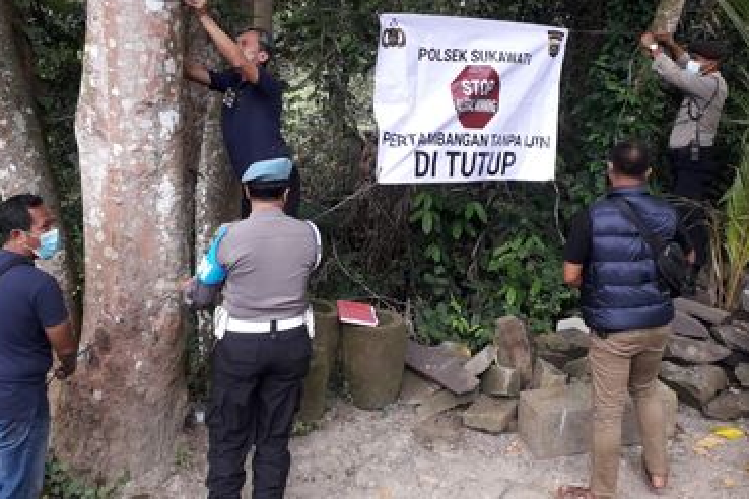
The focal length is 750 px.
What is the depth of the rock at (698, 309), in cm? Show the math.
Opposite edges: (673, 301), (727, 319)
Actual size ≈ 37.5 cm
Size in pixels = sqrt((727 - 673)^2 + (319 - 301)^2) = 57 px
Depth = focal length * actual size / size in pixels = 750 * 37.5 / 57 = 493.4 cm
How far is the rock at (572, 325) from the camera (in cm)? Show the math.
Opposite edges: (555, 327), (589, 329)
Actual size ≈ 23.1 cm
Size in pixels = sqrt((589 - 555)^2 + (329 - 327)^2) = 34 px
Depth = focal length * actual size / size in pixels = 750 * 23.1 / 34 = 509.6 cm
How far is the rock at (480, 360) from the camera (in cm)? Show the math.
Opposite edges: (468, 372), (496, 346)
Actual size ≈ 22.9 cm
Size in pixels = sqrt((496 - 468)^2 + (372 - 346)^2) = 38 px
Depth = focal length * actual size / size in pixels = 750 * 22.9 / 38 = 452.0 cm
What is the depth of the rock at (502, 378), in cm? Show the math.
Opposite edges: (481, 381), (520, 380)
Actual size ≈ 22.9 cm
Size in pixels = sqrt((520 - 481)^2 + (381 - 380)^2) = 39 px
Depth = focal length * actual size / size in pixels = 750 * 22.9 / 39 = 440.4 cm
